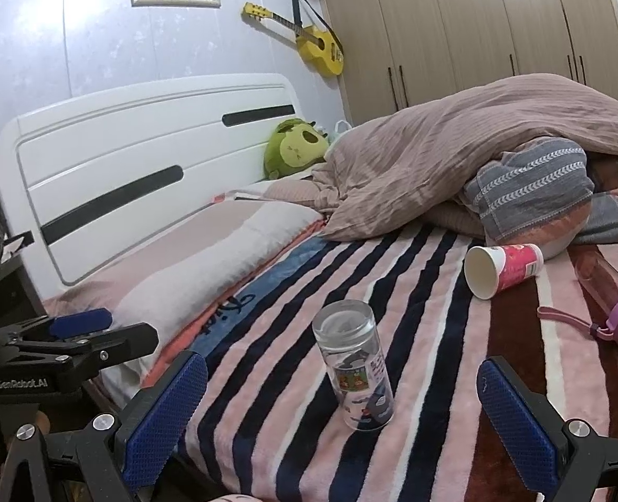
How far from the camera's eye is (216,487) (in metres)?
0.36

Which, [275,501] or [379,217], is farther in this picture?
[379,217]

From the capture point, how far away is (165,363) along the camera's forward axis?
46.4cm

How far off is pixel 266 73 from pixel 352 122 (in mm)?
1041

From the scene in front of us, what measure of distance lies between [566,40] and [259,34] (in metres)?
1.94

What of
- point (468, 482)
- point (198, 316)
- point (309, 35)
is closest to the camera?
point (468, 482)

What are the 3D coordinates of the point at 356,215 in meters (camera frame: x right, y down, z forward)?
(0.114, -0.087, 0.778)

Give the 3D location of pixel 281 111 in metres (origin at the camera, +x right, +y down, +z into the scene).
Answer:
(-0.150, -0.702, 1.511)

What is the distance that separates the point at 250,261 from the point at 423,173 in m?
0.43

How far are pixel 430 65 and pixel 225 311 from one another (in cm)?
210.3

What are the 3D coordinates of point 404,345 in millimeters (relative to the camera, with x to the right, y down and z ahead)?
(128, 128, 408)

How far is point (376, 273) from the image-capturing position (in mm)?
611

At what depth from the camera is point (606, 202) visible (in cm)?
47.0

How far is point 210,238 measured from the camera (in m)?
0.78

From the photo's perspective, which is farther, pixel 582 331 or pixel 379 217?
pixel 379 217

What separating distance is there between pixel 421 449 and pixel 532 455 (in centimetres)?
25.0

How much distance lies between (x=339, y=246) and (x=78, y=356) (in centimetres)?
68.8

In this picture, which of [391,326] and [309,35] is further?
[309,35]

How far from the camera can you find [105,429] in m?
0.07

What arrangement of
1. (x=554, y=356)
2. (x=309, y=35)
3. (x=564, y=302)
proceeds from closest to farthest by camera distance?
(x=554, y=356) < (x=564, y=302) < (x=309, y=35)

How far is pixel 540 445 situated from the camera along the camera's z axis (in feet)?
0.19

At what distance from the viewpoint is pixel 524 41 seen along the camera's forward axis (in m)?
1.41

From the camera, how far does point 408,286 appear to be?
532 millimetres
